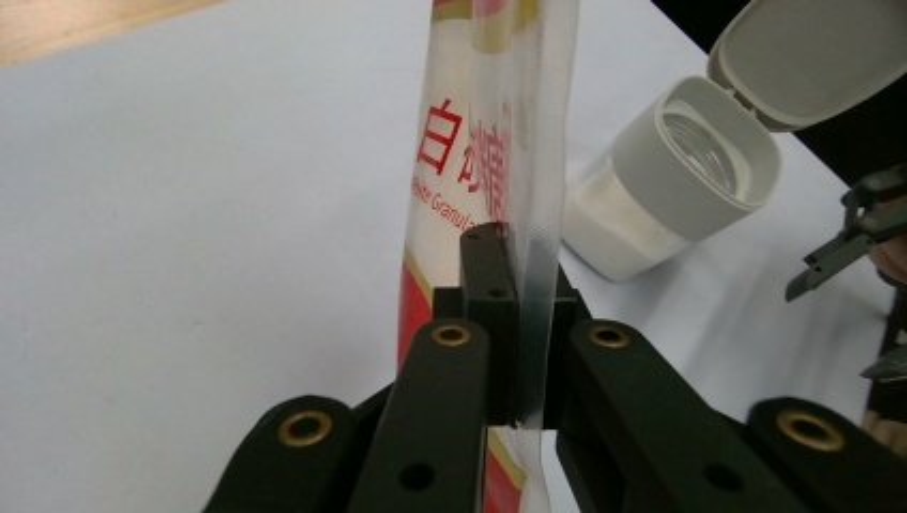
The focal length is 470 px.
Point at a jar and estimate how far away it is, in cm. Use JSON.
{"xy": [668, 176], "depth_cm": 22.6}
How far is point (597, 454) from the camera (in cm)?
7.1
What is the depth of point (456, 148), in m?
0.141
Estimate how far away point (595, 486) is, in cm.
7.0
